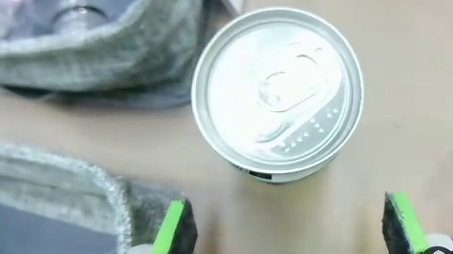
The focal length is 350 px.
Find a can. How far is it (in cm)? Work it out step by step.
Pixel: (276, 89)
Endpoints: (225, 158), (330, 25)
Size in the image = sqrt((330 - 225)^2 + (158 - 25)^2) = 169 px
Physical size: about 5.3 cm
Distance from the camera = focal length * physical size / size in the image = 350 * 5.3 / 169 = 11.0 cm
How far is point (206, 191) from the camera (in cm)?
21.6
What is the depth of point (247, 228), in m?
0.210
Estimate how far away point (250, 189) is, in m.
0.218
